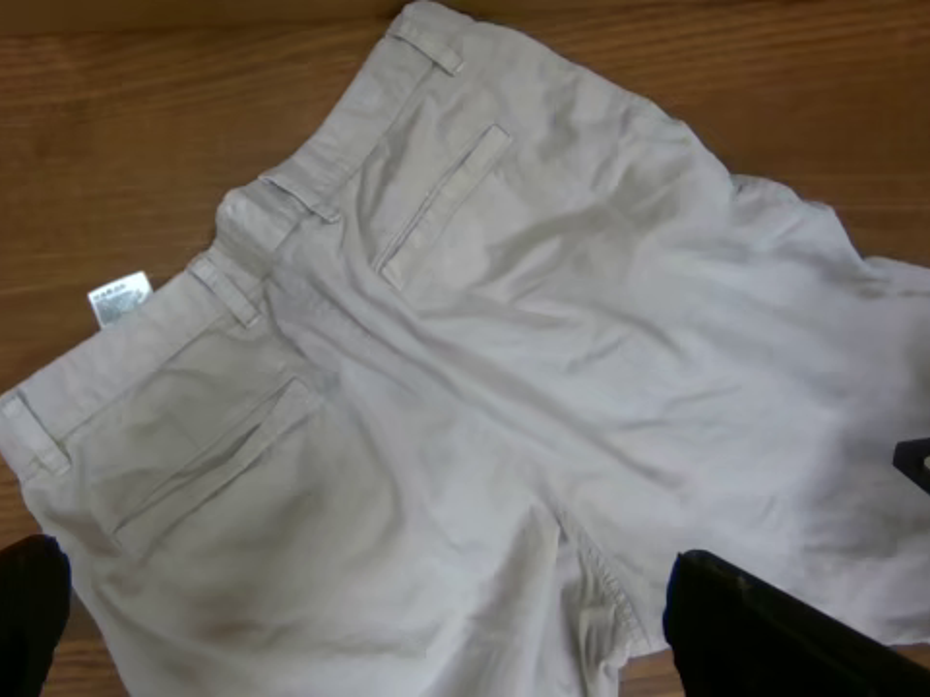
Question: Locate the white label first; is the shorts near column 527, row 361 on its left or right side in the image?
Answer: Right

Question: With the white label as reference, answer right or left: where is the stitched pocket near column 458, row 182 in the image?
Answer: Right

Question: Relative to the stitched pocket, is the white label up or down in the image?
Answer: Down

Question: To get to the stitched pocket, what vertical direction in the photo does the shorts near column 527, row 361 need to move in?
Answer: Up

